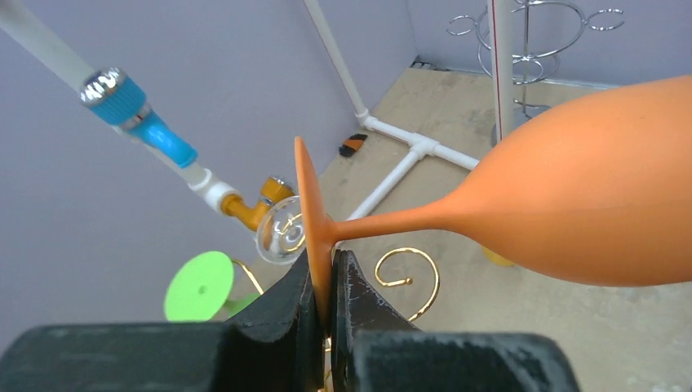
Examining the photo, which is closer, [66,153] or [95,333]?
[95,333]

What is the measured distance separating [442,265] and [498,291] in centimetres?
9.7

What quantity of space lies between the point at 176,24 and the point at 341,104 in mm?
397

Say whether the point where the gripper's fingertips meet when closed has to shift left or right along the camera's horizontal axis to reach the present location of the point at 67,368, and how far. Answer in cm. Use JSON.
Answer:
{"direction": "left", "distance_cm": 1.8}

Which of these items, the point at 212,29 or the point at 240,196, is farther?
the point at 212,29

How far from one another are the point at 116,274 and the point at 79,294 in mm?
53

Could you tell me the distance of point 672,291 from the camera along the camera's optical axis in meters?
0.477

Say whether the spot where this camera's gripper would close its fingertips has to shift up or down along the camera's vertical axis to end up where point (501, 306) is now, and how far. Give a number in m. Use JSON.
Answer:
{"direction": "down", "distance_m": 0.144}

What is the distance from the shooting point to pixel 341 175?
82.3 cm

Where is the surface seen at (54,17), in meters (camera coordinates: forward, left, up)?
(0.423, 0.359, 0.218)

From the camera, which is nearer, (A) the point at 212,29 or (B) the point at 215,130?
(A) the point at 212,29

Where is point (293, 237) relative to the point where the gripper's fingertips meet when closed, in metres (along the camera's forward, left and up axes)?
(0.174, 0.045, -0.012)

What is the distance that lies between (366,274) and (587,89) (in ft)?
1.958

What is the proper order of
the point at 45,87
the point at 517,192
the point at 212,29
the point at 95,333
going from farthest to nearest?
the point at 212,29, the point at 45,87, the point at 517,192, the point at 95,333

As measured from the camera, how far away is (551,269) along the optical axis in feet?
0.407

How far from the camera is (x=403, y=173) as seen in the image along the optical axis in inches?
29.07

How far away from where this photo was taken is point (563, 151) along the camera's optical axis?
4.42 inches

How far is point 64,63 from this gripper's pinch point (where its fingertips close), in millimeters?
323

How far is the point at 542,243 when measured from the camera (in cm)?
11.8

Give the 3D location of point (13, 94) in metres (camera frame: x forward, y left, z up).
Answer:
(0.420, 0.406, 0.124)

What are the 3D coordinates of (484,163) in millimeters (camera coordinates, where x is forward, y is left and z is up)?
(134, -51, 13)

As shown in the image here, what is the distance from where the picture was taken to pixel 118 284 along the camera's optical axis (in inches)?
22.49

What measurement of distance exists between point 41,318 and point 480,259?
0.678m

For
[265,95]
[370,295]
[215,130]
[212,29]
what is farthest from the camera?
[265,95]

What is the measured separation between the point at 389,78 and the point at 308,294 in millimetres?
919

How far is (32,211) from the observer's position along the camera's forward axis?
46.3 cm

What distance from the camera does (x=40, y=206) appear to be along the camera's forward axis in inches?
18.43
